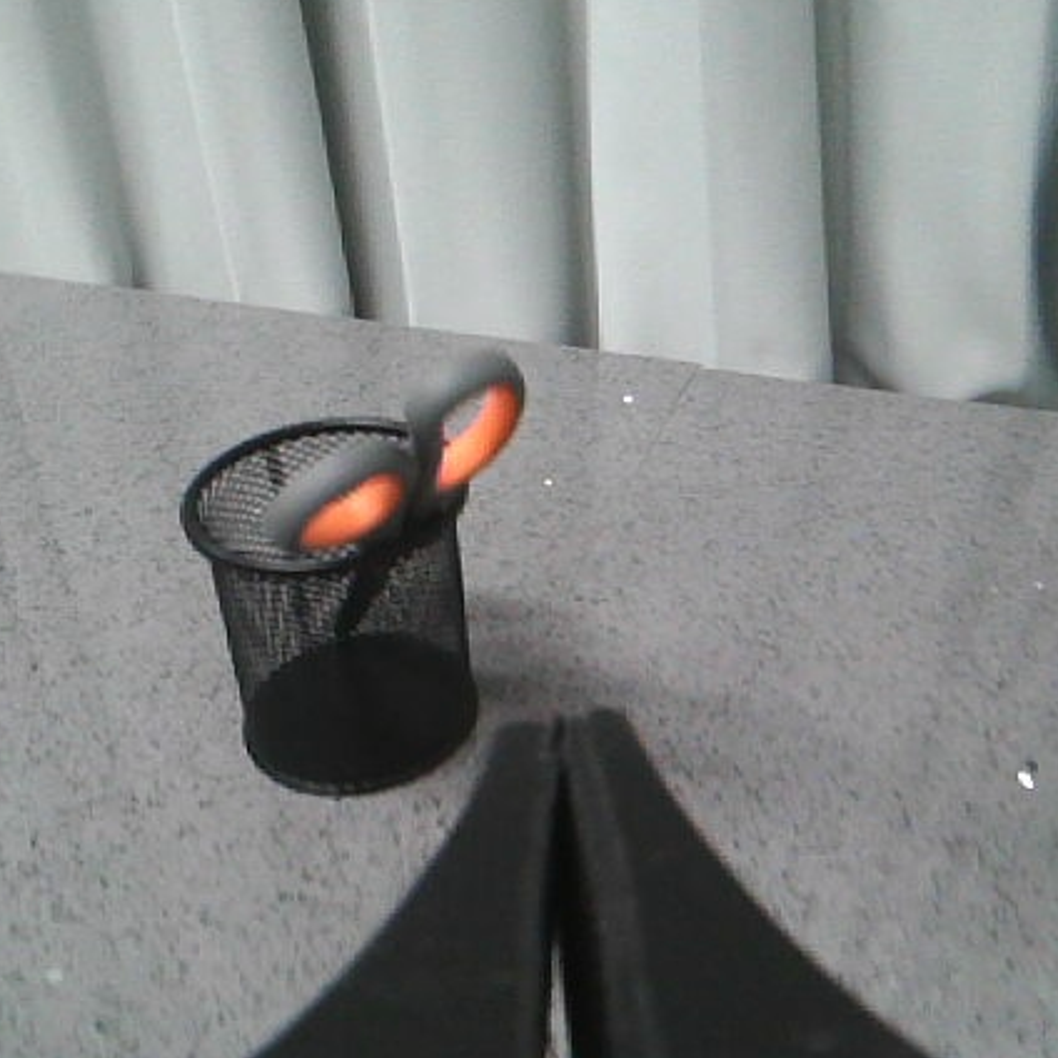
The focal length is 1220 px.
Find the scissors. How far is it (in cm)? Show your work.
Location: (378, 487)
Edges: (293, 550), (523, 382)
Size in pixels = √((523 - 293)² + (550 - 382)²) = 285 px
Real size ≈ 7.3 cm
Distance from the camera = focal length · real size / size in pixels = 1220 · 7.3 / 285 = 31.2 cm
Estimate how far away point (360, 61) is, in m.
0.66
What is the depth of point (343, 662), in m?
0.38
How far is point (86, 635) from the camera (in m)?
0.48
